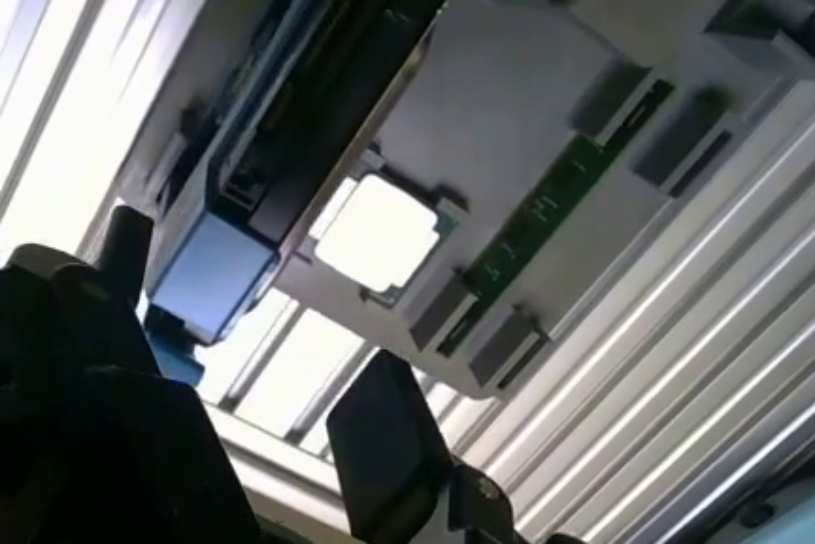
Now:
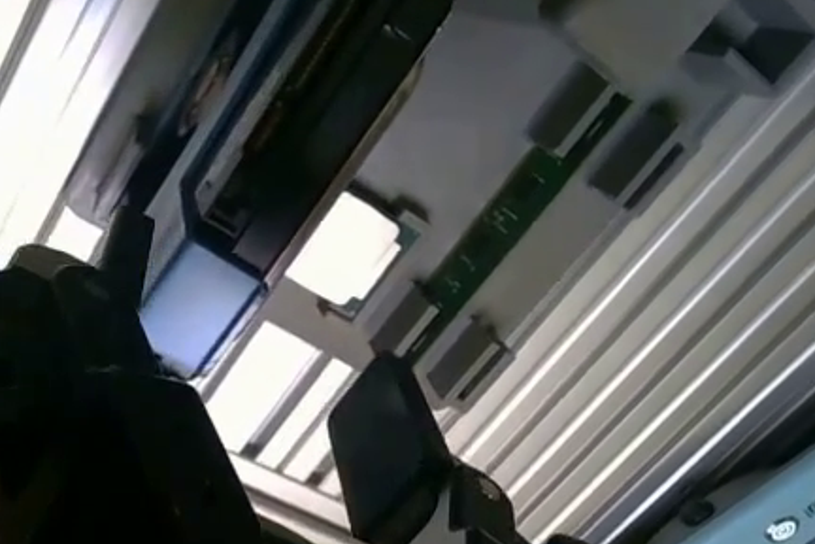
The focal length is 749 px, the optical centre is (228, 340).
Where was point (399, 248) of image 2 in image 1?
[437, 236]
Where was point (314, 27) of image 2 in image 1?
[323, 13]
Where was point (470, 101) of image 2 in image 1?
[510, 90]
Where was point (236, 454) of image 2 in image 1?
[280, 439]
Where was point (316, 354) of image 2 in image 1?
[359, 341]
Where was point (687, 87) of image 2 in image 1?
[738, 73]
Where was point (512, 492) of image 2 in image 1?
[560, 485]
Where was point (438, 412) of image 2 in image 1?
[479, 403]
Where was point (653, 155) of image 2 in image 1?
[700, 142]
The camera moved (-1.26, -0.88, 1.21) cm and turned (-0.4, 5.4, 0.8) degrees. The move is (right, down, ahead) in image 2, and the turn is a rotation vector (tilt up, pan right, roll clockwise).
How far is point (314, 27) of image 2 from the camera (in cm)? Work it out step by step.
Match in image 1: (323, 13)
Lens distortion: small
With the camera's turn undone = (323, 13) rotated by (0.4, -5.4, -0.8) degrees = (248, 8)
Parallax in x = 248 - 314 = -66 px
Pixels from centre = 248 - 228 = 20 px
Depth = (focal length * move right - pixels from centre * move ahead) / parallax = (749 * (-1.26) - 20 * 1.21) / (-66) = (-943.74 - 24.2) / (-66) = -967.94 / (-66) = 14.7 cm
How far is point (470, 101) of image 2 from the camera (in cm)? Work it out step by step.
Match in image 1: (510, 90)
Lens distortion: small
With the camera's turn undone = (510, 90) rotated by (0.4, -5.4, -0.8) degrees = (429, 88)
Parallax in x = 429 - 470 = -41 px
Pixels from centre = 429 - 228 = 201 px
Depth = (focal length * move right - pixels from centre * move ahead) / parallax = (749 * (-1.26) - 201 * 1.21) / (-41) = (-943.74 - 243.21) / (-41) = -1186.95 / (-41) = 29.0 cm
